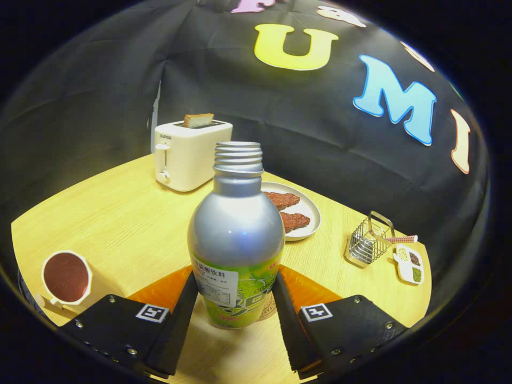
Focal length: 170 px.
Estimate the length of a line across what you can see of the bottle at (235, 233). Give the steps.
Real size ≈ 5.8 cm
Edges: (188, 244), (283, 223)
Size in pixels = √((283 − 188)² + (244 − 223)²) = 97 px
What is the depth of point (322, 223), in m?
0.388
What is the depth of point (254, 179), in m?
0.092
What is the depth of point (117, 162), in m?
0.782
